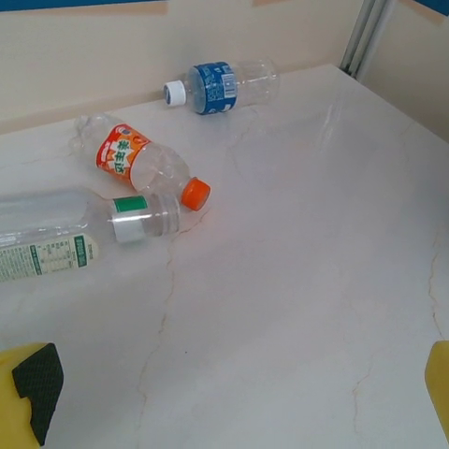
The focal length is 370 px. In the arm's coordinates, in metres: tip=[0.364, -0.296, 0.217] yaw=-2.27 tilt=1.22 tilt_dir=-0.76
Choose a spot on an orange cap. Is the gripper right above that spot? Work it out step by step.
Orange cap: at (195, 195)
Going straight down, the gripper lands: below the image
Gap right in the image ≈ -0.018 m
Gap up in the image ≈ 0.232 m
Image right, in the arm's axes = (cos(yaw), sin(yaw)) = (cos(-2.27), sin(-2.27)) = (-0.644, -0.765)
Image up, in the arm's axes = (-sin(yaw), cos(yaw)) = (0.765, -0.644)
Move = gap right × image right + gap up × image up = -0.018 × (-0.644, -0.765) + 0.232 × (0.765, -0.644) = (0.189, -0.136) m
Target = tip + move = (0.364, -0.296) + (0.189, -0.136) = (0.553, -0.432) m
Distance to move = √(0.189² + (-0.136)²) = 0.233 m
Lined up (within 0.02 m)? 0.233 ≥ 0.02, so no
